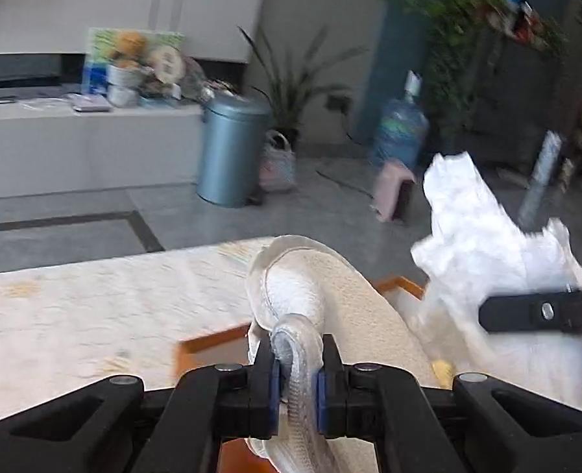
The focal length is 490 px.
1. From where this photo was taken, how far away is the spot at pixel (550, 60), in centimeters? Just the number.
293.2
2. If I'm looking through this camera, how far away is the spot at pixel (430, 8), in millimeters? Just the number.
2359
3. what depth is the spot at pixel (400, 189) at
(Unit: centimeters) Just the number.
190.9
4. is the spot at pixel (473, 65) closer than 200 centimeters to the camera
no
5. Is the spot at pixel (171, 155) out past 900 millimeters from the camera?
yes
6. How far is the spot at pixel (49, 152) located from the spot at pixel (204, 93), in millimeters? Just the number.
681
